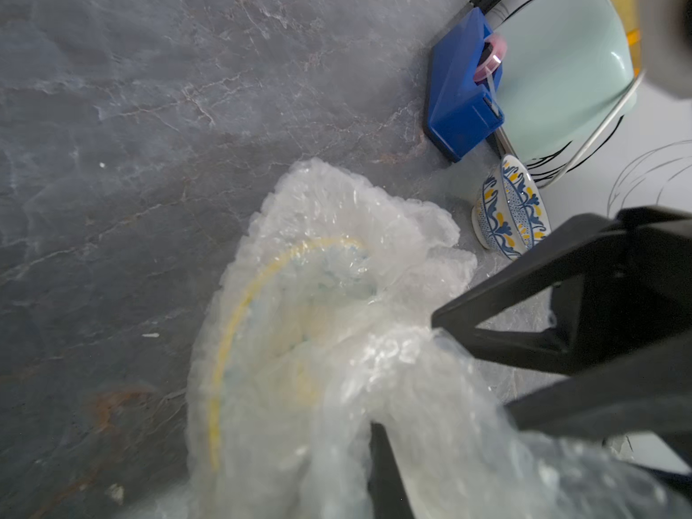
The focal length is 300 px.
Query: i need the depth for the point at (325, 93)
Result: 23.2 centimeters
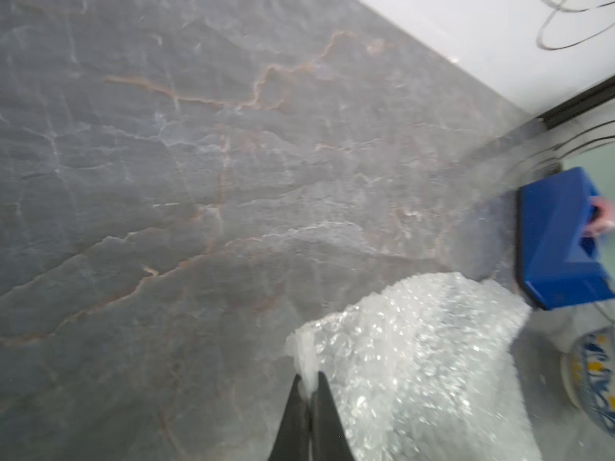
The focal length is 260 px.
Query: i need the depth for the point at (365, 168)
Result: 20.3 centimeters
